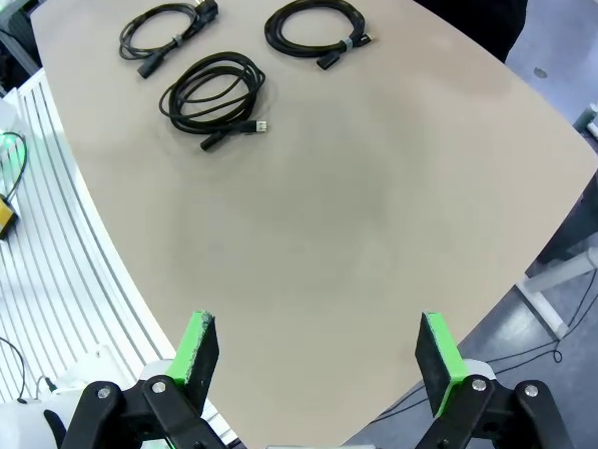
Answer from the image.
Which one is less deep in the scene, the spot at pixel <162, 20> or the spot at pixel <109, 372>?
The spot at pixel <109, 372>
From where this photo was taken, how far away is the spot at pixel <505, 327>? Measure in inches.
44.6 inches
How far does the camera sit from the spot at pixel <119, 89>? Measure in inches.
19.9 inches
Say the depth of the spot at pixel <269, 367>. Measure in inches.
13.7 inches
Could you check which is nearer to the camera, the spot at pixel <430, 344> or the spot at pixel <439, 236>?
The spot at pixel <430, 344>
